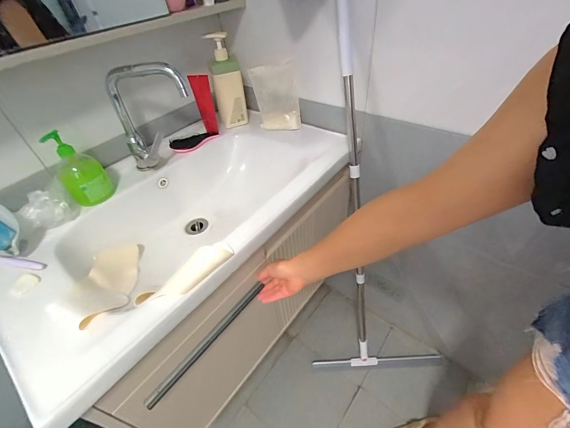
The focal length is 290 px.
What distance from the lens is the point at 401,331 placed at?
1.10m

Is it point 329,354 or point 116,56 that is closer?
point 116,56

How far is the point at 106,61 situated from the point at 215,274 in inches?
18.03

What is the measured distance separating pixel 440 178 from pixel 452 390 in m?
0.99

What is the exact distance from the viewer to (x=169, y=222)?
0.73 m

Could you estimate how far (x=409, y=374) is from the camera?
1006 millimetres

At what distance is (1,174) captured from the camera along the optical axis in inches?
25.06

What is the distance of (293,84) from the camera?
77.3 cm

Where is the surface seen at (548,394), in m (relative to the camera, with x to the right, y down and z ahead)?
(0.413, 0.282, 0.449)

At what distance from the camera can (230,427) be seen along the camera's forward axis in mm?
926

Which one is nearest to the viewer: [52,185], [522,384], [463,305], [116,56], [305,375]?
[522,384]

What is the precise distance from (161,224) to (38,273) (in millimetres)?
265

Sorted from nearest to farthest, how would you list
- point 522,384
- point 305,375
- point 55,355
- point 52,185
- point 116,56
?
point 55,355
point 522,384
point 116,56
point 52,185
point 305,375

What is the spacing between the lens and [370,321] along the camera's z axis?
1163 mm

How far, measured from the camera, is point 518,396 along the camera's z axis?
490 mm

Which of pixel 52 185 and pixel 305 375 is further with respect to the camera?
pixel 305 375

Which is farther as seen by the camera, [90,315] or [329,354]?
[329,354]

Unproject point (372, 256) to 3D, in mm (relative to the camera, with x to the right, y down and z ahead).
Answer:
(127, 61, 413)

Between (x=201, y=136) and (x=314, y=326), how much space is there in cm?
81.1

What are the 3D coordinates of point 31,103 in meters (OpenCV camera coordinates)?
(-0.508, -0.221, 0.575)

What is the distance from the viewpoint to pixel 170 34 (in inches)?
24.28

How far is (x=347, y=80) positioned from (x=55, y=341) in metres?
0.70

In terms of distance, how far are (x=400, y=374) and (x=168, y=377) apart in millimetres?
844
